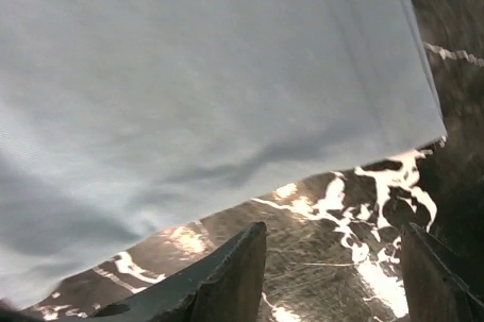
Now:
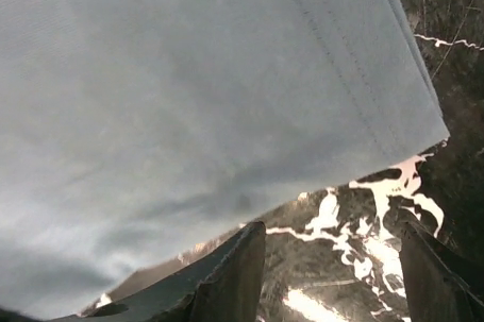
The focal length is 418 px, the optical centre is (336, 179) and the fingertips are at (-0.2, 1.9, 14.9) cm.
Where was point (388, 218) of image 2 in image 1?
[387, 207]
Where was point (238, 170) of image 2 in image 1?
[261, 146]
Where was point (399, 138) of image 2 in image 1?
[403, 132]
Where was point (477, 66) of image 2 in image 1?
[475, 77]
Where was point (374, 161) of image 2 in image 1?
[380, 150]
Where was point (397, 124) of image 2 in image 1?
[402, 120]
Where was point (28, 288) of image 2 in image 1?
[65, 232]
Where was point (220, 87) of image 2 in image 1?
[254, 72]
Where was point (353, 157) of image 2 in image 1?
[362, 145]
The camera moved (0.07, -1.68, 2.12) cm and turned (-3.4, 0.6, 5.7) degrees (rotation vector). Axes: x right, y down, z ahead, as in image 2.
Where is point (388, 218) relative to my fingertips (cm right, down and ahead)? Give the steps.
In image 1: (387, 207)
Lens distortion: small
With the camera's turn undone = (387, 207) rotated by (3.4, -0.6, -5.7) degrees = (384, 177)
Shift in y = 177 - 218 = -41 px
Pixels from centre = 177 - 179 = -2 px
Depth = (focal length * move down - pixels from centre * move ahead) / shift = (418 * (-1.68) - (-2) * 2.12) / (-41) = (-702.24 - (-4.24)) / (-41) = -698 / (-41) = 17.0 cm
Right of the camera = (x - centre x) * depth / focal length = (388 - 336) * 17.0 / 418 = 2.1 cm
Down from the camera = (y - centre y) * depth / focal length = (218 - 179) * 17.0 / 418 = 1.6 cm
Offset = (right, down, depth) - fingertips = (2.1, 1.6, 17.0) - (-0.2, 1.9, 14.9) = (2.3, -0.3, 2.1) cm
Would closing now pinch that exact spot? no
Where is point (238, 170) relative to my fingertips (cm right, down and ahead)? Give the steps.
In image 1: (261, 146)
Lens distortion: small
With the camera's turn undone = (261, 146) rotated by (3.4, -0.6, -5.7) degrees = (252, 129)
Shift in y = 129 - 170 = -41 px
Pixels from centre = 129 - 179 = -50 px
Depth = (focal length * move down - pixels from centre * move ahead) / shift = (418 * (-1.68) - (-50) * 2.12) / (-41) = (-702.24 - (-106)) / (-41) = -596.24 / (-41) = 14.5 cm
Right of the camera = (x - centre x) * depth / focal length = (238 - 336) * 14.5 / 418 = -3.4 cm
Down from the camera = (y - centre y) * depth / focal length = (170 - 179) * 14.5 / 418 = -0.3 cm
Offset = (right, down, depth) - fingertips = (-3.4, -0.3, 14.5) - (-0.2, 1.9, 14.9) = (-3.2, -2.2, -0.4) cm
Would closing now pinch that exact spot? no
